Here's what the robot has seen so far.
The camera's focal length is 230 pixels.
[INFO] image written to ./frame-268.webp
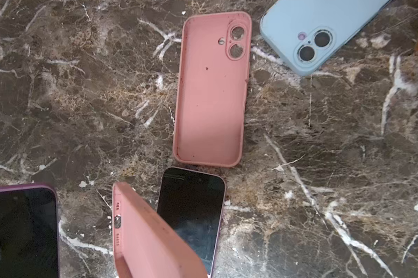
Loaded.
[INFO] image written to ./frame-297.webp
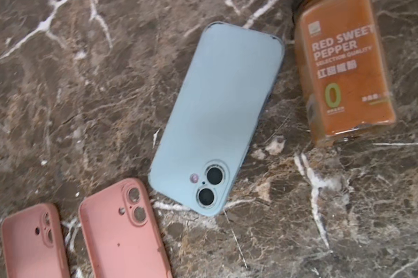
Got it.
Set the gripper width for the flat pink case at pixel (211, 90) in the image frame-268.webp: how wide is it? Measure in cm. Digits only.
7.6
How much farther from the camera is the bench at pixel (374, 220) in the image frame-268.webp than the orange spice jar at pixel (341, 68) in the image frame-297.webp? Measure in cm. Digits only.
7.5
